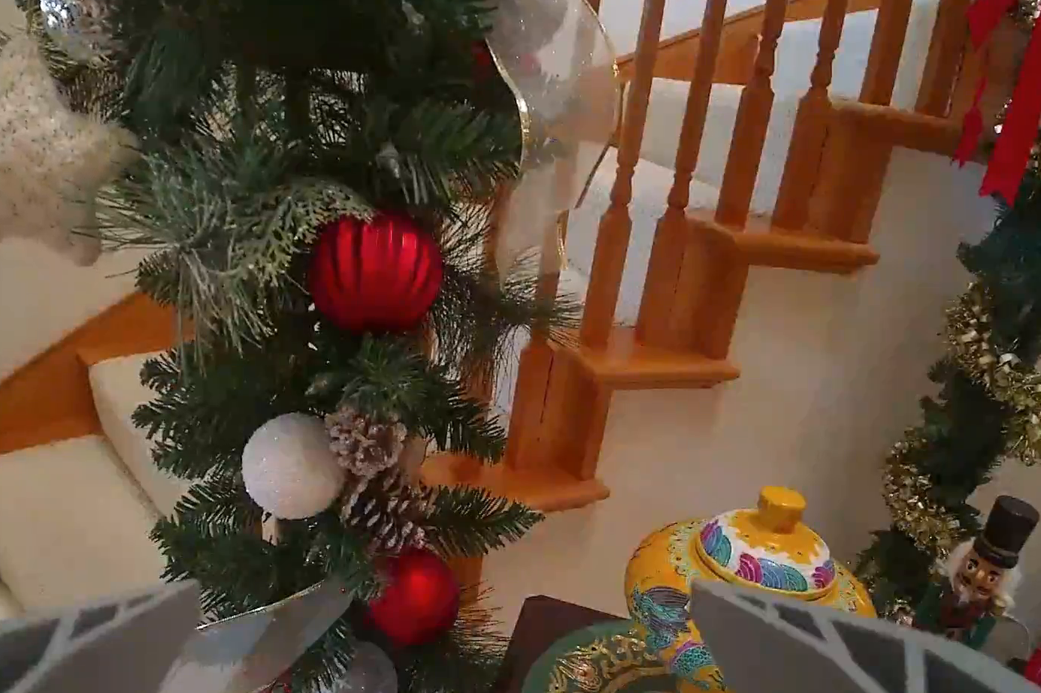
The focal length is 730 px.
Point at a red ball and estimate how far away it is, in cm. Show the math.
Location: (375, 269)
Opposite edges: (310, 272), (443, 272)
Size in the image = 443 − 310 = 133 px
Actual size ≈ 7.4 cm
Distance from the camera = focal length × actual size / size in the image = 730 × 7.4 / 133 = 40.6 cm
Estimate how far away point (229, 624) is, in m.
0.507
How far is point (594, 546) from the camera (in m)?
1.153
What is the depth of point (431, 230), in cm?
41.7
